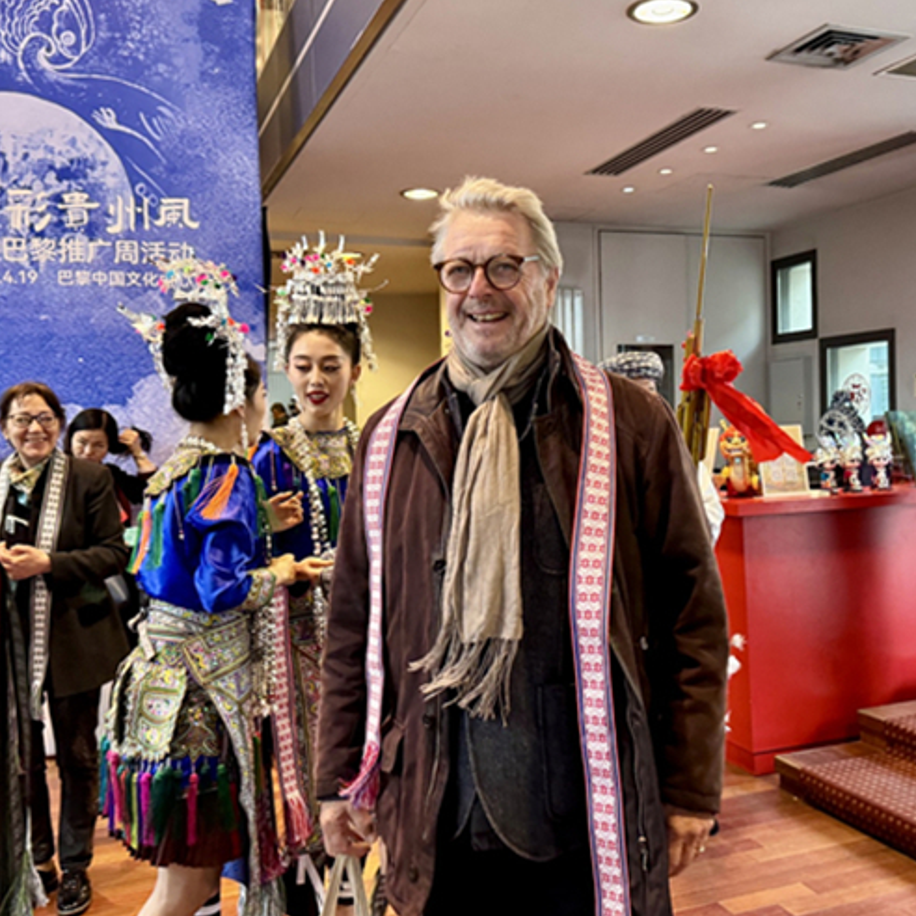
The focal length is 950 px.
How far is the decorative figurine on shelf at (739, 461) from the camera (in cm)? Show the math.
Edges: (732, 426), (744, 497)
True span ≈ 30.0 cm
Span in the image = √((744 - 732)² + (497 - 426)²) = 72 px
Distance from the camera = focal length × true span / span in the image = 950 × 30.0 / 72 = 395.8 cm
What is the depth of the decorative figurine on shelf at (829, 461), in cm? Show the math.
Edges: (826, 436), (829, 492)
True span ≈ 24.1 cm
Span in the image = √((829 - 826)² + (492 - 436)²) = 56 px
Distance from the camera = focal length × true span / span in the image = 950 × 24.1 / 56 = 408.8 cm
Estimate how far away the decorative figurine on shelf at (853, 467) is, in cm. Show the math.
Edges: (854, 437), (854, 492)
True span ≈ 23.3 cm
Span in the image = 492 - 437 = 55 px
Distance from the camera = focal length × true span / span in the image = 950 × 23.3 / 55 = 402.5 cm
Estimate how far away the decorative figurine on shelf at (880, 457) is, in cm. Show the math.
Edges: (877, 433), (881, 489)
True span ≈ 24.3 cm
Span in the image = √((881 - 877)² + (489 - 433)²) = 56 px
Distance from the camera = focal length × true span / span in the image = 950 × 24.3 / 56 = 412.2 cm
